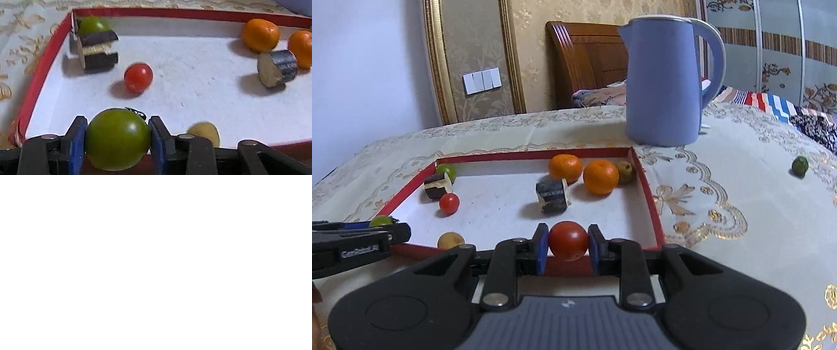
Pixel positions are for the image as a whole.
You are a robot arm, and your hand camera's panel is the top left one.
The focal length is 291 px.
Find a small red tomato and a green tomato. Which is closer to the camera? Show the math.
Small red tomato: at (138, 78), depth ~ 24.9 cm
Green tomato: at (117, 145), depth ~ 13.0 cm
Depths: 13.0 < 24.9
Answer: green tomato
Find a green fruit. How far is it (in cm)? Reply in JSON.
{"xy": [94, 25], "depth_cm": 30.0}
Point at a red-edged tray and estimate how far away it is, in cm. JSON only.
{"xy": [39, 75], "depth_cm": 23.1}
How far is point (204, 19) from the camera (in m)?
0.328
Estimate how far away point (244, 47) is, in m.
0.318
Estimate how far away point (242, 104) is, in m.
0.242
